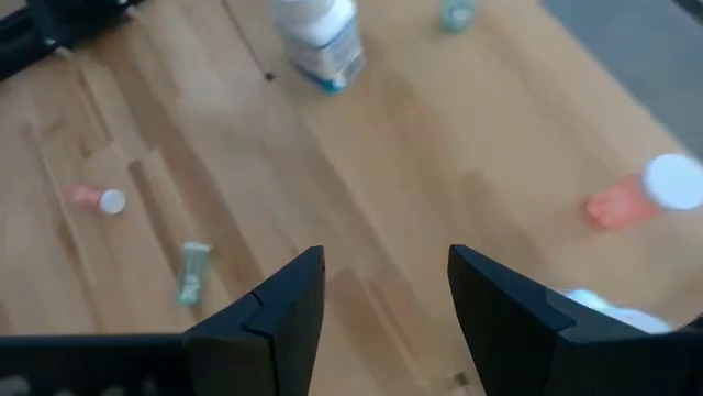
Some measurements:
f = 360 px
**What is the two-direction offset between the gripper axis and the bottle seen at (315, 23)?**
Left by 3.5 centimeters; up by 7.8 centimeters.

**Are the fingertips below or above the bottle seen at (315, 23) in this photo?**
Below.

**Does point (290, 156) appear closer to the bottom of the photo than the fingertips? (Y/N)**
N.

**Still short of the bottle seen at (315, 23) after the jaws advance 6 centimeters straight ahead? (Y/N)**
Y.

